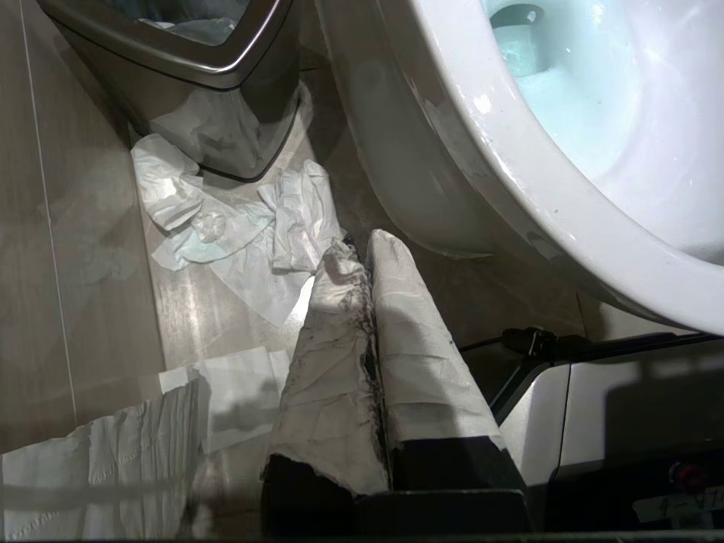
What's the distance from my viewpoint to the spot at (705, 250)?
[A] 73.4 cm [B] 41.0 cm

B

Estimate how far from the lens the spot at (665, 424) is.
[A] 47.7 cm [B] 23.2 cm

A

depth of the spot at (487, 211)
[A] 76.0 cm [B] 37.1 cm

B

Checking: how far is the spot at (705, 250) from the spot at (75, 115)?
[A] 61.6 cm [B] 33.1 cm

A

